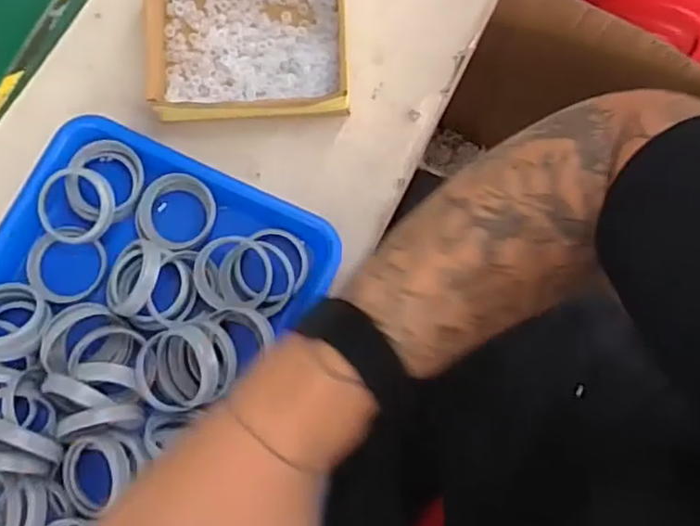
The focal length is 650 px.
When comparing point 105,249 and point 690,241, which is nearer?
point 690,241

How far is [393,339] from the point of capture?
0.969ft

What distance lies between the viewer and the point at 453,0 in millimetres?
573

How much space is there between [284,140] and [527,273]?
0.302 m

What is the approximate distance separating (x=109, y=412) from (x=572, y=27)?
733 mm

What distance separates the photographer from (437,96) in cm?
55.9

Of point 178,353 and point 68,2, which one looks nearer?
point 178,353

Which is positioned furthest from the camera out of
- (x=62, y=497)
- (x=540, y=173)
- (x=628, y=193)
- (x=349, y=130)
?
(x=349, y=130)

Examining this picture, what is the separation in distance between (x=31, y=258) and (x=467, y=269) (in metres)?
0.379

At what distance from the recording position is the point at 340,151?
21.54 inches

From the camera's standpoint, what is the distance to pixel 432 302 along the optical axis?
0.298m

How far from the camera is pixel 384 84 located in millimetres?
561

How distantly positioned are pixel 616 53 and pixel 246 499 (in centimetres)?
76.6

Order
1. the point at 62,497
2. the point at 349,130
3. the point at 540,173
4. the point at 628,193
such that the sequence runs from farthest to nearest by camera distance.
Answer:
the point at 349,130, the point at 62,497, the point at 628,193, the point at 540,173

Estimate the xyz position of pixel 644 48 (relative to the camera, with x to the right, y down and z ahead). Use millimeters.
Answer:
(371, -271, 799)

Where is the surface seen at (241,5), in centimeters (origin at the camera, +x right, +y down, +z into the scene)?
(-9.5, -22.7, 56.2)

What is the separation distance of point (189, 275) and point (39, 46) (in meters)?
0.247

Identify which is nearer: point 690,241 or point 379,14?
point 690,241

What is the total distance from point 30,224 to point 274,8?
0.891 ft

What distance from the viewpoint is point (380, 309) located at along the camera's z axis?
299 mm

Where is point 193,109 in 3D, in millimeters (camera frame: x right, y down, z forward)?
(-124, -122, 511)

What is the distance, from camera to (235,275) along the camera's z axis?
1.726 ft

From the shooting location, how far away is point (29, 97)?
21.76 inches
